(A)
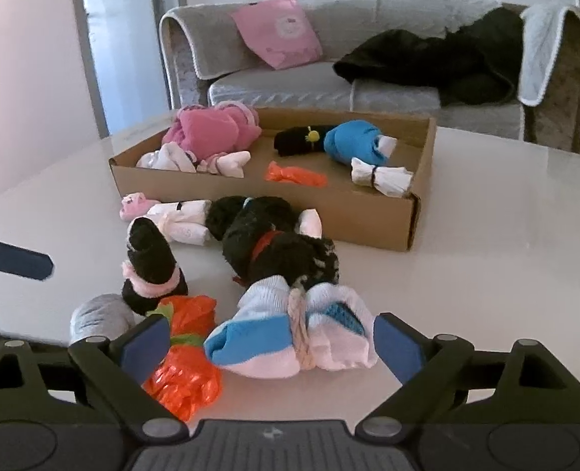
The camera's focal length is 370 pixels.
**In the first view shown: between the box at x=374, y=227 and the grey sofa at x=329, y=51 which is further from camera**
I'd go with the grey sofa.

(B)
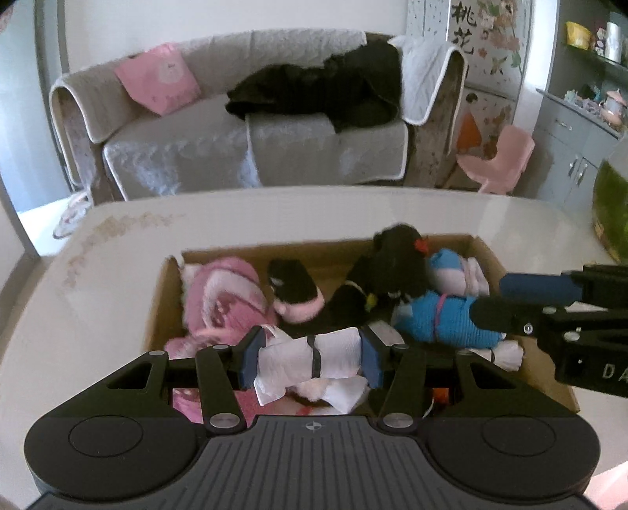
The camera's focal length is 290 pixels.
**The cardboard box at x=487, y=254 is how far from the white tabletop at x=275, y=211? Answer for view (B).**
Roughly 10.8 in.

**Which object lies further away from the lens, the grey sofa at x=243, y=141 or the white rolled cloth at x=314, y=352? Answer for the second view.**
The grey sofa is deeper.

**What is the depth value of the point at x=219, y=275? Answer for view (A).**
About 10.8 in.

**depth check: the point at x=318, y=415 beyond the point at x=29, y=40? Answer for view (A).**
nope

